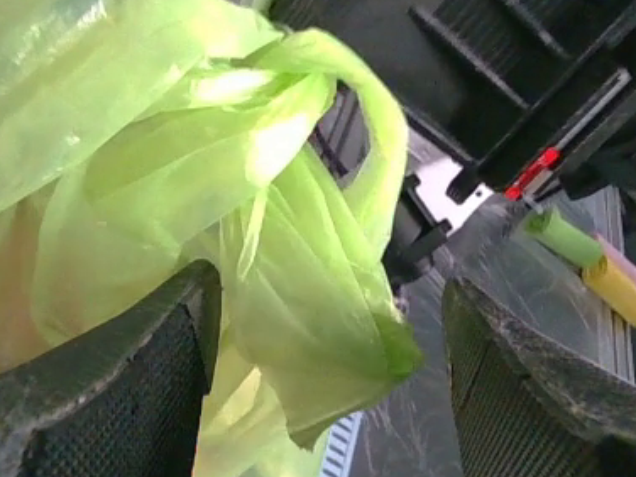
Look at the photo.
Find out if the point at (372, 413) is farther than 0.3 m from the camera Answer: yes
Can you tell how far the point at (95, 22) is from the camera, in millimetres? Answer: 122
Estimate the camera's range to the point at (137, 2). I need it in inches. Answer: 4.8
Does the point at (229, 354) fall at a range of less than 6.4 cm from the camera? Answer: no
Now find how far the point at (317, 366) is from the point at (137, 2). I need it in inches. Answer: 3.2
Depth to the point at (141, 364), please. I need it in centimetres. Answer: 9.3
